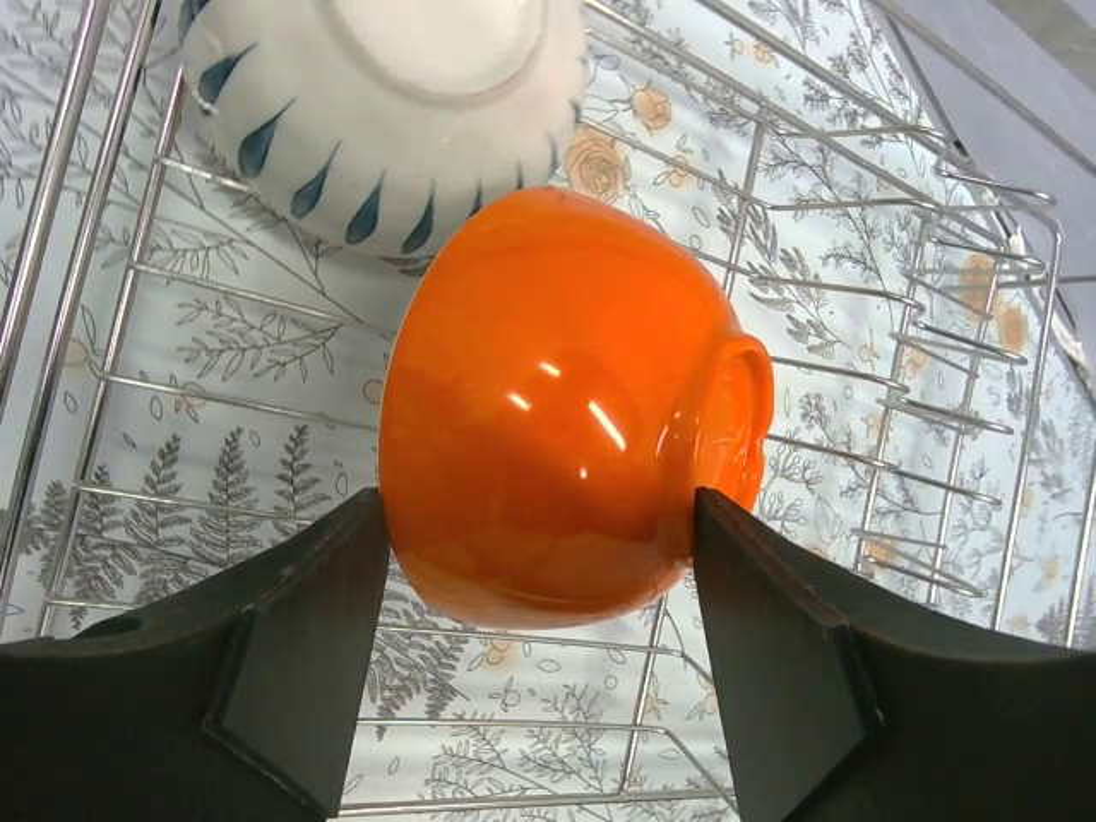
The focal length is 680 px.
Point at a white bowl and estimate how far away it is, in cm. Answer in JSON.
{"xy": [374, 119], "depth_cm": 15.3}
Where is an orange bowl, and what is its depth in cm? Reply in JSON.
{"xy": [579, 381], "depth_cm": 13.2}
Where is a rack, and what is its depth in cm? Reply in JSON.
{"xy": [976, 226], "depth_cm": 34.9}
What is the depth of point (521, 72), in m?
0.165
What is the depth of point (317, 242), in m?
0.219
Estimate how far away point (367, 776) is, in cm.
23.7
